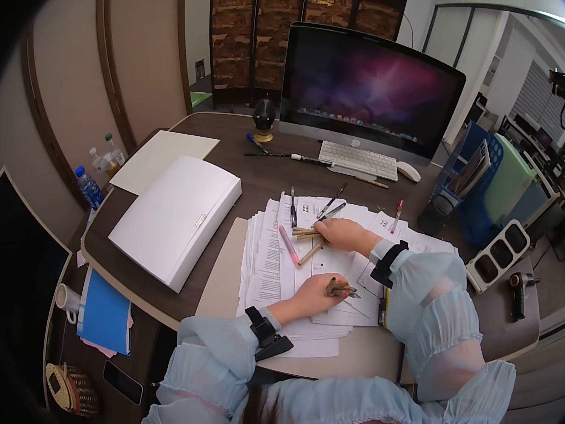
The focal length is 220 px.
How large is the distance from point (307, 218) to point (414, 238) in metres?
0.308

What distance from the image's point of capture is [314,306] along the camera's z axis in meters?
0.360

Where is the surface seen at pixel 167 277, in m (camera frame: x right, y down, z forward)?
(-0.233, 0.129, 0.376)

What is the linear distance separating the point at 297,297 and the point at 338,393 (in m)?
0.185

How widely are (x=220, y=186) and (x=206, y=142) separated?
29.7cm

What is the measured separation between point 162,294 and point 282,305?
0.278 metres

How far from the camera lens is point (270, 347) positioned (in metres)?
0.335

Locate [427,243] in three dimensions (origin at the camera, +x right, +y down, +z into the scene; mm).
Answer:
(405, 91, 508)

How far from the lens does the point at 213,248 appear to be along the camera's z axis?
1.602 feet

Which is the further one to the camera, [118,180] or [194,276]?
[118,180]

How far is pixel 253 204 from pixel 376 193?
0.370 m

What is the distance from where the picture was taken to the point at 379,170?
2.218ft

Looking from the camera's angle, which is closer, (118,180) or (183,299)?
(183,299)

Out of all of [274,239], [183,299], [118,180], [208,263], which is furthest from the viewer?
[118,180]

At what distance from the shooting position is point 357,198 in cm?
60.4

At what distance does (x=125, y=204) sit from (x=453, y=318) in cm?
77.7

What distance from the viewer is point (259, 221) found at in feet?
1.748

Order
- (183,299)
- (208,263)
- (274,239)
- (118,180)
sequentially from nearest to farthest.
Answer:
(183,299)
(208,263)
(274,239)
(118,180)

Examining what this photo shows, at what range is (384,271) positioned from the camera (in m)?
0.363

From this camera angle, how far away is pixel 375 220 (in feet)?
1.819

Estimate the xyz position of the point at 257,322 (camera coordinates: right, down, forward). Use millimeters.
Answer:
(-46, 190, 338)

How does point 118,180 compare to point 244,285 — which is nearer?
point 244,285

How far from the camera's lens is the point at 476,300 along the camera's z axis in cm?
42.7
